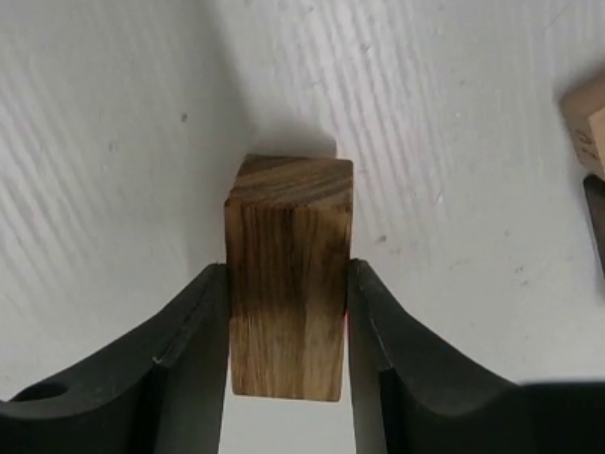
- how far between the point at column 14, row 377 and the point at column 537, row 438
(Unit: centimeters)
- ~18.2 centimeters
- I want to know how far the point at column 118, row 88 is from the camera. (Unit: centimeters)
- The depth is 14.4 centimeters.
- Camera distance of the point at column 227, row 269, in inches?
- Estimated at 5.7 inches.
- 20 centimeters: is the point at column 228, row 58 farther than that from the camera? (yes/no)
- No
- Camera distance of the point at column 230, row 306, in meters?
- Close to 0.146 meters.
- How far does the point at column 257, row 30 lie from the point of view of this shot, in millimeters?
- About 143 millimeters from the camera.
